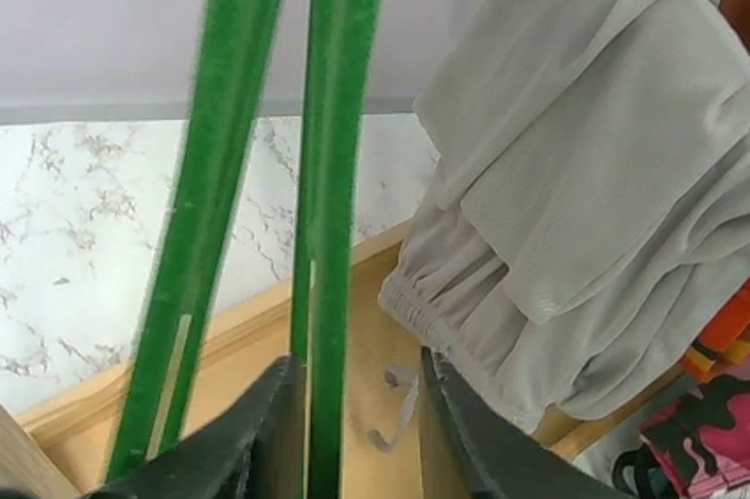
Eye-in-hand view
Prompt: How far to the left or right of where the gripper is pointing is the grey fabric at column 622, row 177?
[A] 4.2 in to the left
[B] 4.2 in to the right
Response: B

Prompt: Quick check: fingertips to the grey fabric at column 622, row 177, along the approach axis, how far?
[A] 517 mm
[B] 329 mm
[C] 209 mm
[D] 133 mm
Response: D

